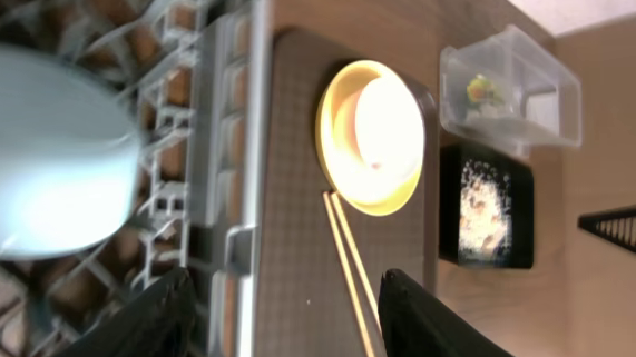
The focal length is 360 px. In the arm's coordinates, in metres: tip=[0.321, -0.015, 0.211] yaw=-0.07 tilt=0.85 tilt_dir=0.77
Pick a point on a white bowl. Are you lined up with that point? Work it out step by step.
White bowl: at (32, 138)
Where the gripper would land if lowered straight down: (106, 236)
Error right in the image ≈ -0.054 m
Error up in the image ≈ 0.049 m
Image right, in the arm's axes = (cos(yaw), sin(yaw)) = (cos(-0.07), sin(-0.07)) = (0.998, -0.070)
Image up, in the arm's axes = (-sin(yaw), cos(yaw)) = (0.070, 0.998)
Move = error right · image right + error up · image up = -0.054 · (0.998, -0.070) + 0.049 · (0.070, 0.998) = (-0.050, 0.053) m
Goal = tip + move = (0.321, -0.015) + (-0.050, 0.053) = (0.271, 0.038) m
Length of the move = √((-0.050)² + 0.053²) = 0.073 m
Lined up (within 0.02 m)? 0.073 ≥ 0.02, so no
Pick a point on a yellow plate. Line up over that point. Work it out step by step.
Yellow plate: at (364, 70)
Where the gripper would land if lowered straight down: (106, 236)
Error right in the image ≈ 0.268 m
Error up in the image ≈ 0.186 m
Image right, in the arm's axes = (cos(yaw), sin(yaw)) = (cos(-0.07), sin(-0.07)) = (0.998, -0.070)
Image up, in the arm's axes = (-sin(yaw), cos(yaw)) = (0.070, 0.998)
Move = error right · image right + error up · image up = 0.268 · (0.998, -0.070) + 0.186 · (0.070, 0.998) = (0.280, 0.167) m
Goal = tip + move = (0.321, -0.015) + (0.280, 0.167) = (0.601, 0.152) m
Length of the move = √(0.280² + 0.167²) = 0.326 m
Lined up before moving (within 0.02 m)? 0.326 ≥ 0.02, so no
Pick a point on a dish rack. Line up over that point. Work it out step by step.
Dish rack: at (154, 21)
Where the gripper would land if lowered straight down: (106, 236)
Error right in the image ≈ 0.024 m
Error up in the image ≈ 0.173 m
Image right, in the arm's axes = (cos(yaw), sin(yaw)) = (cos(-0.07), sin(-0.07)) = (0.998, -0.070)
Image up, in the arm's axes = (-sin(yaw), cos(yaw)) = (0.070, 0.998)
Move = error right · image right + error up · image up = 0.024 · (0.998, -0.070) + 0.173 · (0.070, 0.998) = (0.036, 0.171) m
Goal = tip + move = (0.321, -0.015) + (0.036, 0.171) = (0.357, 0.156) m
Length of the move = √(0.036² + 0.171²) = 0.175 m
Lined up before moving (within 0.02 m)? 0.175 ≥ 0.02, so no
